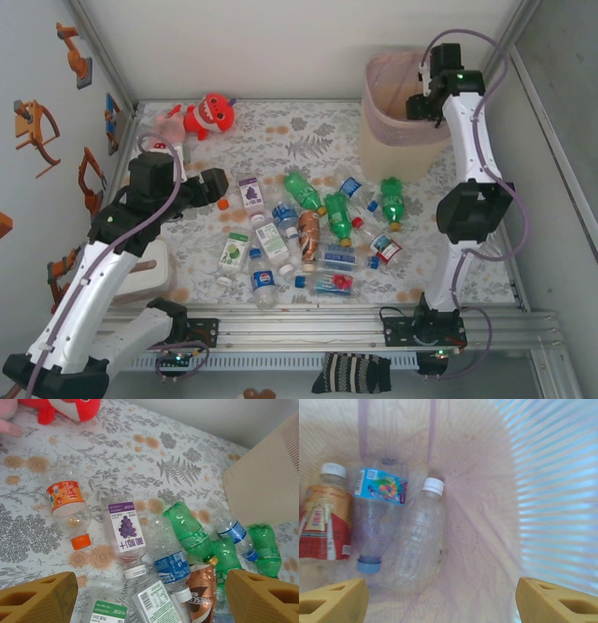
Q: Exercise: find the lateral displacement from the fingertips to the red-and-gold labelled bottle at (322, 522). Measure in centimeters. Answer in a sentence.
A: In the left-right direction, the red-and-gold labelled bottle at (322, 522) is displaced from the claw by 14.1 cm to the left.
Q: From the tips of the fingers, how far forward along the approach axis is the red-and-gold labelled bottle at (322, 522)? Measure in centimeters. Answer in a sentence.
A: Along the tool axis, the red-and-gold labelled bottle at (322, 522) sits beyond the tool tip by 13.3 cm.
